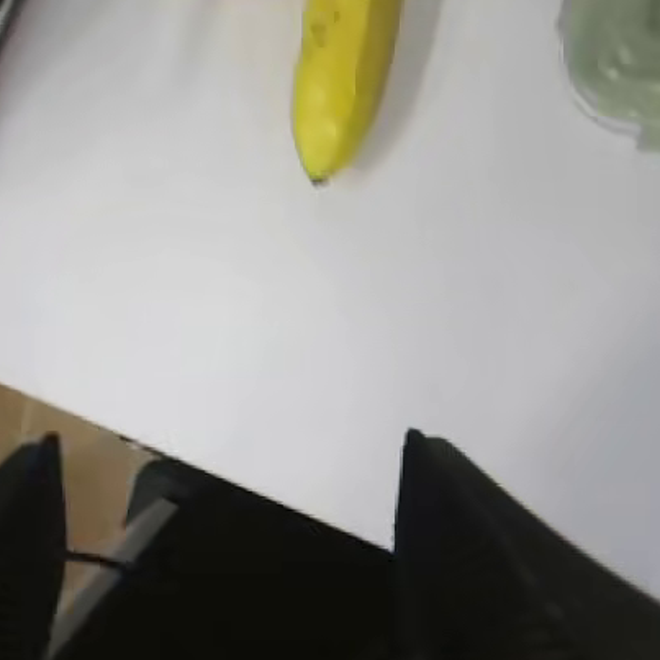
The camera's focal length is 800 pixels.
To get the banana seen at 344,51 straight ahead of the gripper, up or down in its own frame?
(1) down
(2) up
2

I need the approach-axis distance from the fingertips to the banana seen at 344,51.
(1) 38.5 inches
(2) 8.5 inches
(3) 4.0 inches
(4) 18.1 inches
2

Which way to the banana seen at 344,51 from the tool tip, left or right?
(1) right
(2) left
1

